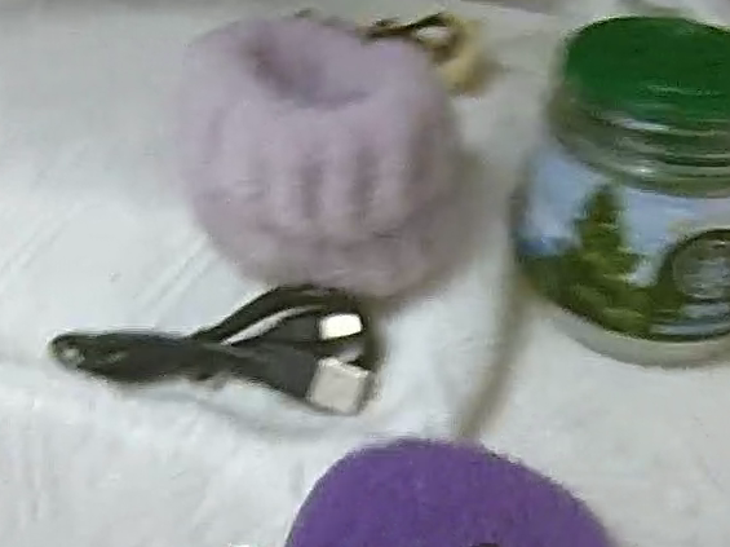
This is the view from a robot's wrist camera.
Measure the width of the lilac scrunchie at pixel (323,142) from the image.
About 73 mm
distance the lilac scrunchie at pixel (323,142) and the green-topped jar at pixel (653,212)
About 88 mm
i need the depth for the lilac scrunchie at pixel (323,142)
About 224 mm
